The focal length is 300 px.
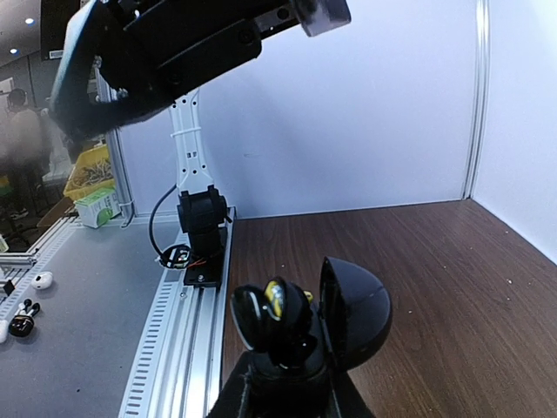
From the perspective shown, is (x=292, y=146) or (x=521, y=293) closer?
(x=521, y=293)

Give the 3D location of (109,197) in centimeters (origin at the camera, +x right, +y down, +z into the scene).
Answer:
(-48.2, -2.7, 72.3)

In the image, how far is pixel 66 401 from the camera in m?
0.260

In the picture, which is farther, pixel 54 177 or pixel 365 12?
pixel 54 177

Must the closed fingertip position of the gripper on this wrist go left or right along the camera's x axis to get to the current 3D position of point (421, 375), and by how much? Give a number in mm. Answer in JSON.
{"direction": "right", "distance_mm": 178}

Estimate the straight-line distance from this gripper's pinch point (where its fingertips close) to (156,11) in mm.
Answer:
155

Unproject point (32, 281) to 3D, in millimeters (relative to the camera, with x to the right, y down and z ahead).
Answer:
(-526, 157, 451)

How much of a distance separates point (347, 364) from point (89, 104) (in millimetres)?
103

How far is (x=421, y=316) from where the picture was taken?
0.403 metres

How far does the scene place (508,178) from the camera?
0.636 m

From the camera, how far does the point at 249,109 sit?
0.668 m

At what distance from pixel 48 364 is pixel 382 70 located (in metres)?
0.911

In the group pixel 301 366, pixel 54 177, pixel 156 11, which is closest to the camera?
pixel 301 366

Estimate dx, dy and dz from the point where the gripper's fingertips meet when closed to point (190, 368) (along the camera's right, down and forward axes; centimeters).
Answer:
(-12.5, 16.0, 24.7)

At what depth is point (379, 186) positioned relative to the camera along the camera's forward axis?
0.787 m

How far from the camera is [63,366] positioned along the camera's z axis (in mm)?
311

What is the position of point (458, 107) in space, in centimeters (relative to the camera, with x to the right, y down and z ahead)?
(50.5, -28.6, 71.4)

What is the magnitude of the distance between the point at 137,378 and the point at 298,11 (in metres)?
0.426

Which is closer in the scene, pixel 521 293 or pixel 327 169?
pixel 521 293

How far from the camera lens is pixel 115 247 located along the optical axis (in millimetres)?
614

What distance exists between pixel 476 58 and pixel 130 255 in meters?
1.042

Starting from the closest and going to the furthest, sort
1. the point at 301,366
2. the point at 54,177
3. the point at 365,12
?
the point at 301,366 → the point at 365,12 → the point at 54,177

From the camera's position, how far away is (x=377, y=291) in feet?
0.268

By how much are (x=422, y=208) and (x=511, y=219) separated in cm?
26.5

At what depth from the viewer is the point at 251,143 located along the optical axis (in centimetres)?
70.3

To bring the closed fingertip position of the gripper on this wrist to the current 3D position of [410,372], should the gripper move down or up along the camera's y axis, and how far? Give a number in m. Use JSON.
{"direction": "down", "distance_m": 0.160}

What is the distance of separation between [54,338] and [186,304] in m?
0.249
